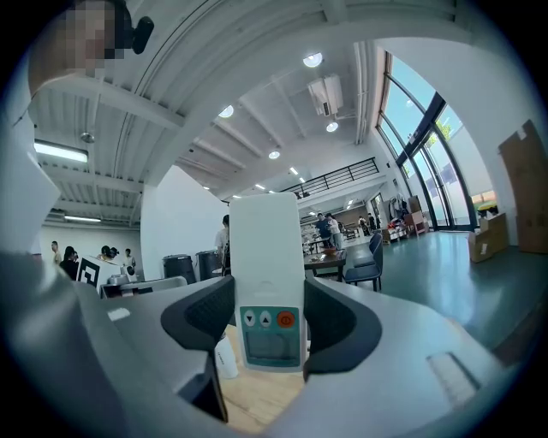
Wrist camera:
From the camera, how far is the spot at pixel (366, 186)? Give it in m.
4.912 m
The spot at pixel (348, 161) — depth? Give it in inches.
211.0 in
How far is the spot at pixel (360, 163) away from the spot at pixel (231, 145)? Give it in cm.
640.0 cm
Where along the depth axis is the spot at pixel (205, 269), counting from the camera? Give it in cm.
266.3 cm
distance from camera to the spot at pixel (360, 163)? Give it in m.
5.088 m
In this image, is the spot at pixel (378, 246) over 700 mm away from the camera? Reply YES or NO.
YES
